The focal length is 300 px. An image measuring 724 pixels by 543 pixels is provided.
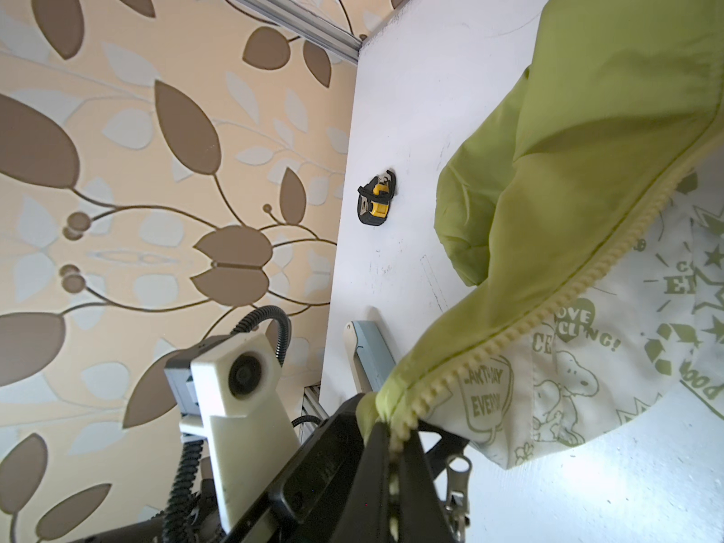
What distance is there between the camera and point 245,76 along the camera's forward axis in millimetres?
613

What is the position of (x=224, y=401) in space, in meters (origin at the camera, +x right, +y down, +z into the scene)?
(-0.066, 0.060, 0.160)

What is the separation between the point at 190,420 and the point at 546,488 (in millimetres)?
277

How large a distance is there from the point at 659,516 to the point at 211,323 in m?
0.67

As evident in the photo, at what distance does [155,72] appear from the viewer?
1.806 feet

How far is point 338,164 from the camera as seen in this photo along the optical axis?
723 mm

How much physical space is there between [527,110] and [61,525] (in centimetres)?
87.6

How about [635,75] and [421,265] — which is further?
[421,265]

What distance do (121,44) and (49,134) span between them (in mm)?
171

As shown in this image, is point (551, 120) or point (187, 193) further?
point (187, 193)

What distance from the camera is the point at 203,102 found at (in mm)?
589

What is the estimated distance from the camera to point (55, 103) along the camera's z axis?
50.5 cm

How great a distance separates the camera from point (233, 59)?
0.60 meters

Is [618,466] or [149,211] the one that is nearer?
[618,466]

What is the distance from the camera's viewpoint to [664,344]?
17.2 centimetres

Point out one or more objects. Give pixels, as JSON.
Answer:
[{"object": "speech bubble", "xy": [487, 397]}]

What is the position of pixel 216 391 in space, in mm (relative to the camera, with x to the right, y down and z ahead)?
(-70, 55, 160)

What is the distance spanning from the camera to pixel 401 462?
0.246 feet
